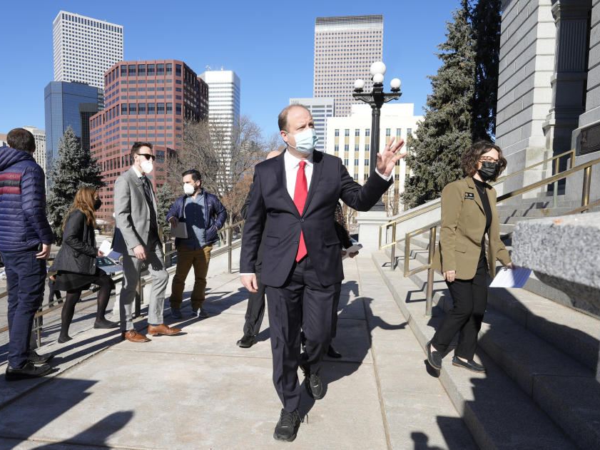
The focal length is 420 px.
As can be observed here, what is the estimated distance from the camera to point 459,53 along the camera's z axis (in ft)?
79.1

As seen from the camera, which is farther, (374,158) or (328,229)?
(374,158)

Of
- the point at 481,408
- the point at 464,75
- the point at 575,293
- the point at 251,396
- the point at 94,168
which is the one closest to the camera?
the point at 575,293

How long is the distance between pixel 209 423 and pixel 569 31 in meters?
12.5

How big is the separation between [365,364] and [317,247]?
5.70 feet

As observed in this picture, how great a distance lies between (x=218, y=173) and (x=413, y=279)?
105ft

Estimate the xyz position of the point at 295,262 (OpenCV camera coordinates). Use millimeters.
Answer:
(-28, 249, 2752)

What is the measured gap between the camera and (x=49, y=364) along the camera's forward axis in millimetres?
3864

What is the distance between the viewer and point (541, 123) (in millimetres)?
11482

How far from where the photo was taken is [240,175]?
3811 centimetres

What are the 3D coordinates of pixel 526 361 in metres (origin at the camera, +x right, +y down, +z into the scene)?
(1.69, 1.02, 3.11)

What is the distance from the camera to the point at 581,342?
10.1 feet

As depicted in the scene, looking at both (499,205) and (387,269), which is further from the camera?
(499,205)

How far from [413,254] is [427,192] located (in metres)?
16.2

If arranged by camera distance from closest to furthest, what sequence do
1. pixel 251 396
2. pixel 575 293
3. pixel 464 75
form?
pixel 575 293 → pixel 251 396 → pixel 464 75

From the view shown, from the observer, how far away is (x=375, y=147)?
1117cm

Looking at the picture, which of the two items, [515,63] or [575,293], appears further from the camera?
[515,63]

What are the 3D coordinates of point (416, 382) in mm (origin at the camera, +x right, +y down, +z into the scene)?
(968, 1312, 3470)

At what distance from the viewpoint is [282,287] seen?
108 inches

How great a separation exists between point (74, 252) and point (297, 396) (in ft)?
10.8

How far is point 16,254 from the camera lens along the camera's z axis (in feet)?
11.4

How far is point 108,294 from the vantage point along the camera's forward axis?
16.9 ft

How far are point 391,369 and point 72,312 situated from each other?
11.8ft
